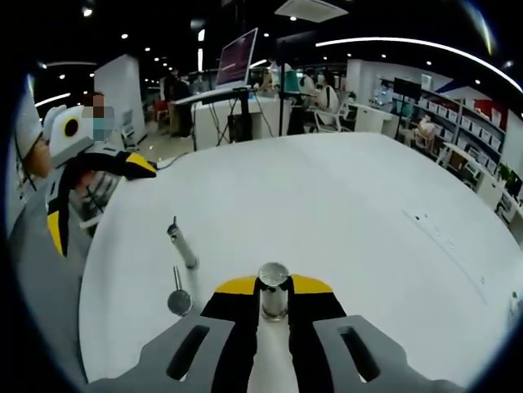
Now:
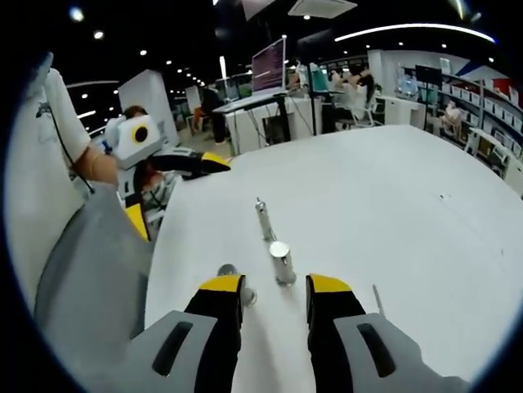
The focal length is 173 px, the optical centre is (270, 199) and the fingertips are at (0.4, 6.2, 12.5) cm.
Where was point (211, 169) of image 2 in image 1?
[135, 174]
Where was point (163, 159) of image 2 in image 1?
[93, 157]
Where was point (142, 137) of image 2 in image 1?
[72, 131]
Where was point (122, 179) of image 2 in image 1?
[51, 179]
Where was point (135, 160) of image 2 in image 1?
[65, 158]
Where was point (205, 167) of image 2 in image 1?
[130, 170]
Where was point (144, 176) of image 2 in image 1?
[76, 176]
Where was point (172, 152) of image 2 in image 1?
[101, 150]
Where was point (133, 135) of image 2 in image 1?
[63, 129]
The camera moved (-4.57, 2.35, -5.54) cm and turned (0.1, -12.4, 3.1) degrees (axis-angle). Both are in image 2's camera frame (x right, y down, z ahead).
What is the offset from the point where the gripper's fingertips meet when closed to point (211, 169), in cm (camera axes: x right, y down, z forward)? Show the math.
Same point in image 1: (135, 174)
Lens distortion: too large to triangulate
Depth ≈ 25.2 cm
Right of the camera ≈ -9.0 cm
Down from the camera ≈ -4.5 cm
Offset = (right, down, depth) - fingertips = (-9.0, -4.5, 25.2) - (0.4, 6.2, 12.5) = (-9.4, -10.7, 12.7) cm
Is that point where the fingertips would close? no
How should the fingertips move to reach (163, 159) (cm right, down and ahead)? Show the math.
Same point in image 1: (93, 157)
Lens distortion: too large to triangulate
Depth ≈ 23.7 cm
Right of the camera ≈ -17.2 cm
Down from the camera ≈ -6.5 cm
Offset = (right, down, depth) - fingertips = (-17.2, -6.5, 23.7) - (0.4, 6.2, 12.5) = (-17.6, -12.7, 11.2) cm
Is that point where the fingertips would close? no
